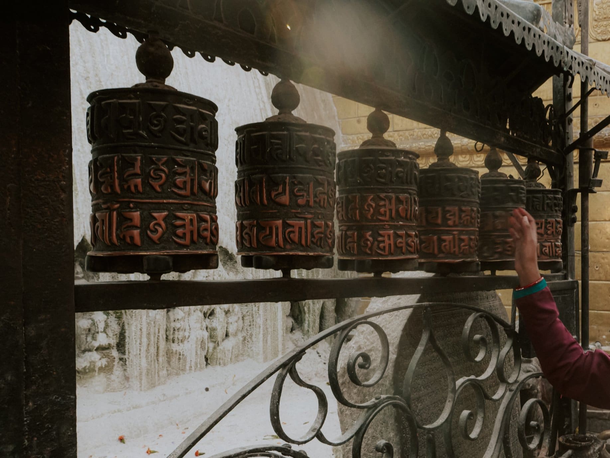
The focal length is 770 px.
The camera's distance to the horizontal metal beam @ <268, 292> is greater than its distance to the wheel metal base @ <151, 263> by 0.7ft.
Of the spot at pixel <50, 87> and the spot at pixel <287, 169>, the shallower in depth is the spot at pixel <50, 87>.
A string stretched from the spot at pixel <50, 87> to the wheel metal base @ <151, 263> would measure 1.2ft.
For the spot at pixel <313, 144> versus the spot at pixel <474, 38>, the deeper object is the spot at pixel <474, 38>.
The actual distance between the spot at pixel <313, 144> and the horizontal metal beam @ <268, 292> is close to 1.1ft.
